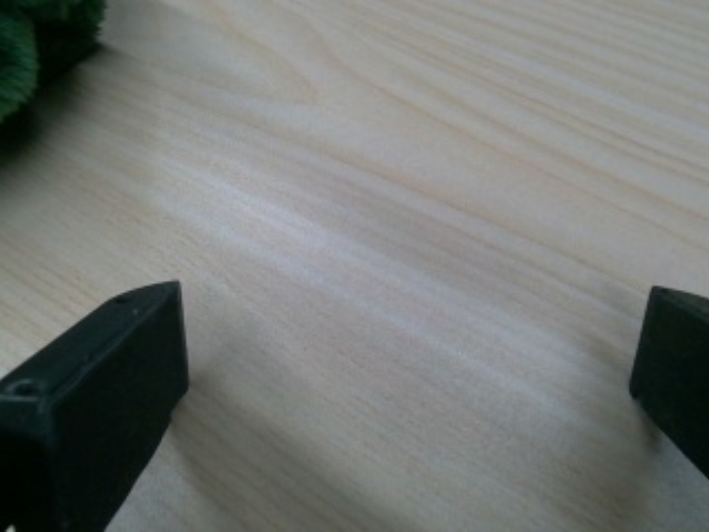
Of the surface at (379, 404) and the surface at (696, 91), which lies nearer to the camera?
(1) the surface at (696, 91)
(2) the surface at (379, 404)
(2)
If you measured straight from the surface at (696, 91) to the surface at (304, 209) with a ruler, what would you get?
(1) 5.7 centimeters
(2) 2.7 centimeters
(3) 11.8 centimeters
(3)
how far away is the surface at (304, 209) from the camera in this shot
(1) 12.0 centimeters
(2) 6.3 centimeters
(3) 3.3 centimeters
(1)
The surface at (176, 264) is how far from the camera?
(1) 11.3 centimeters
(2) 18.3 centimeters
(1)
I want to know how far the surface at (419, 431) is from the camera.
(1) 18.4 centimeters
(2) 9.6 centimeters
(2)
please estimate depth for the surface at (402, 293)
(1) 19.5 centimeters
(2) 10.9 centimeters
(2)
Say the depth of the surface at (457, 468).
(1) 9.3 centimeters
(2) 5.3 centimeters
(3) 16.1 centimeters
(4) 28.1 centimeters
(1)
